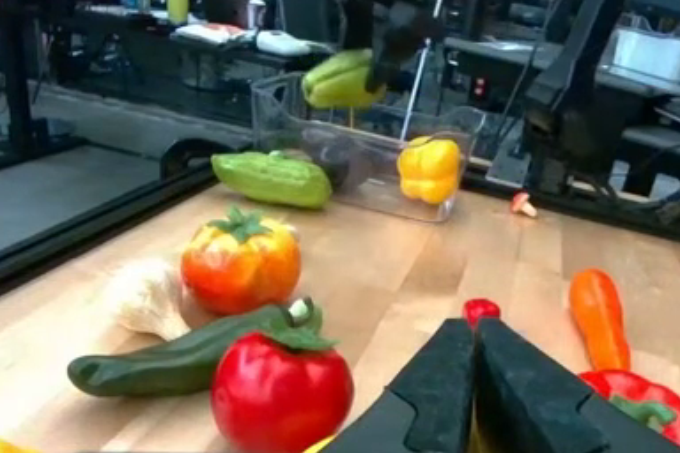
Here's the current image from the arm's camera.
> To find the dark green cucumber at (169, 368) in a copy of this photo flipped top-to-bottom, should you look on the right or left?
Left.
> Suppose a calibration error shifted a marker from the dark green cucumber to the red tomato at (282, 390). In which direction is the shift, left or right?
Right.
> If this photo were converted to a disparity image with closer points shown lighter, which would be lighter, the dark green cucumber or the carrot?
The dark green cucumber.
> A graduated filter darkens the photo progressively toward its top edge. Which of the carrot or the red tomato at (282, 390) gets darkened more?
The carrot.
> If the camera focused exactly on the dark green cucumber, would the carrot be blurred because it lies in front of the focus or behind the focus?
Behind the focus.
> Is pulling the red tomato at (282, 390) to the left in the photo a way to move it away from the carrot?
Yes.
